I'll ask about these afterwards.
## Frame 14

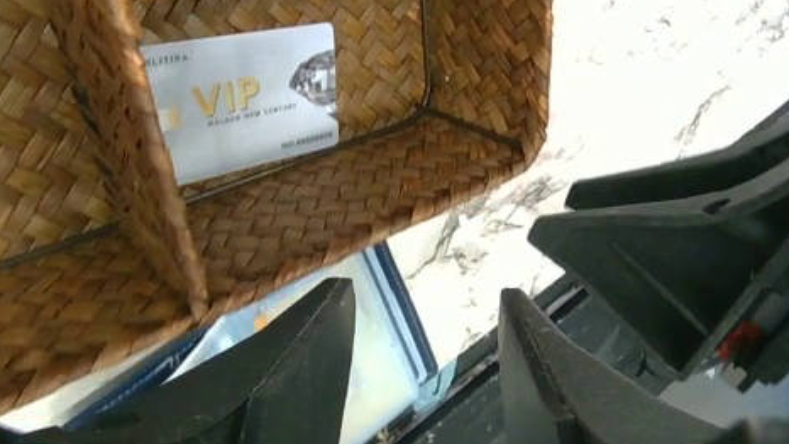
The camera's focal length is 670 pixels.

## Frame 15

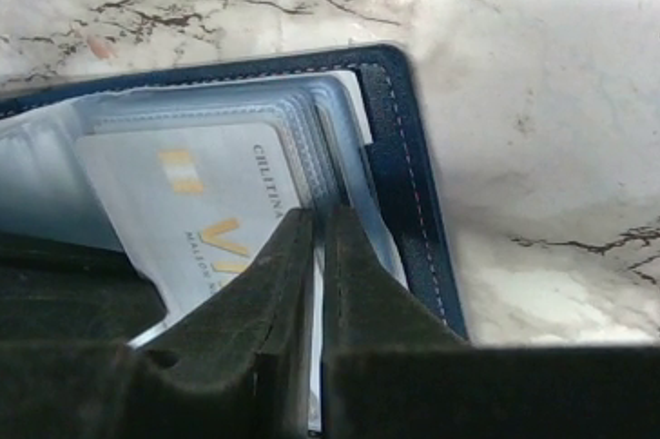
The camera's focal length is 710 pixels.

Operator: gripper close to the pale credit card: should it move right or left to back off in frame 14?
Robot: right
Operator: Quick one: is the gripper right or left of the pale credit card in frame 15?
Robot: right
